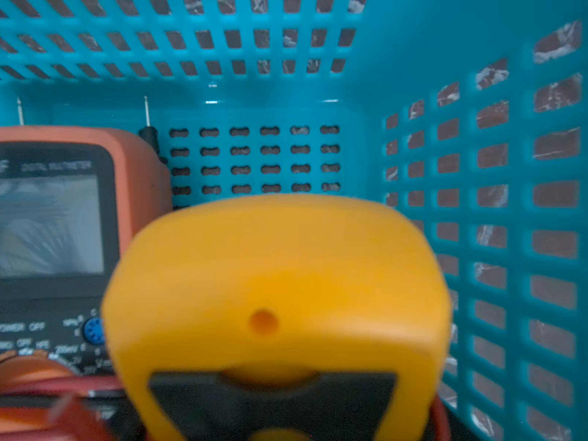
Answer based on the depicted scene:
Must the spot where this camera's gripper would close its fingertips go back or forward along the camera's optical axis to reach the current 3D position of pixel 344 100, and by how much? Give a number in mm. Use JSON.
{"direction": "forward", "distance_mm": 28}

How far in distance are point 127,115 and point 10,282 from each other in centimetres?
8.0

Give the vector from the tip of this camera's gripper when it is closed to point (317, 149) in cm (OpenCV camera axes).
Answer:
(1.6, -8.3, 3.1)

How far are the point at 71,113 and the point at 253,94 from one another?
0.091 metres

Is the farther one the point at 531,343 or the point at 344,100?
the point at 344,100

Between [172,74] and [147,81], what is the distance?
12 mm

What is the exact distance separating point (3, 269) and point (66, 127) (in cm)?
4.9

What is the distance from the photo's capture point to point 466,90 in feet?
0.260

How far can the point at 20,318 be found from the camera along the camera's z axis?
78 millimetres

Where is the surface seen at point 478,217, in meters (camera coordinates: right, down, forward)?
(0.056, -0.001, 0.079)

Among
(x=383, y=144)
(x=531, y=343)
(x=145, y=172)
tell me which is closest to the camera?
(x=531, y=343)

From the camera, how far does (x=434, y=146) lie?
91 millimetres

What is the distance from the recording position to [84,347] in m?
0.080

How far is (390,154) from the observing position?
11.5cm

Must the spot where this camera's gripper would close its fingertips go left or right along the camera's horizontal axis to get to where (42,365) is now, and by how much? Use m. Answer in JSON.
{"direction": "left", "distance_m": 0.080}

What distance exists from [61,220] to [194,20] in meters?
0.078

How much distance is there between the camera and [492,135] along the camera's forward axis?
73mm

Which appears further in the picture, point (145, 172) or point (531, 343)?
point (145, 172)

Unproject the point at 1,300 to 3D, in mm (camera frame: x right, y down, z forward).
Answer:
(-98, 25, 78)

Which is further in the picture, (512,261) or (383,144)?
(383,144)

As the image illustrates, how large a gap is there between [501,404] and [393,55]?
0.116m

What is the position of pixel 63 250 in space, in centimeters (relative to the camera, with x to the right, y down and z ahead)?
(-7.7, 0.9, 7.8)

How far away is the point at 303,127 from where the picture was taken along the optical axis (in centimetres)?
12.7

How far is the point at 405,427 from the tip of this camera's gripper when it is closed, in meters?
0.051

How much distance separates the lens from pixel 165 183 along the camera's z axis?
0.105 metres

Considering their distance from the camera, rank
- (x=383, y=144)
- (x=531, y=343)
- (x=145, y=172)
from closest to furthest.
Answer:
(x=531, y=343) → (x=145, y=172) → (x=383, y=144)

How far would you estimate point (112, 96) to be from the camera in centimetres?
11.2
